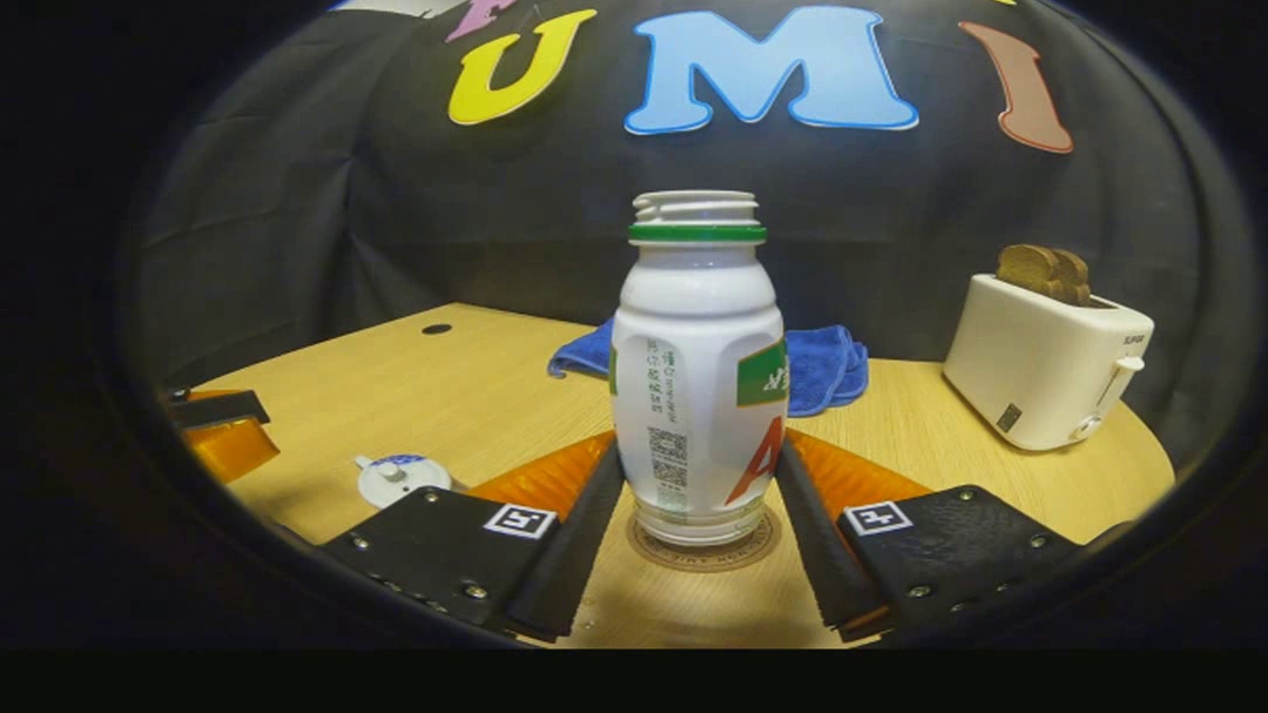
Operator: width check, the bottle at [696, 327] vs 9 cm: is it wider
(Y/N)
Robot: N
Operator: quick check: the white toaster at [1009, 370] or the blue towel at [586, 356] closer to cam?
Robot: the white toaster
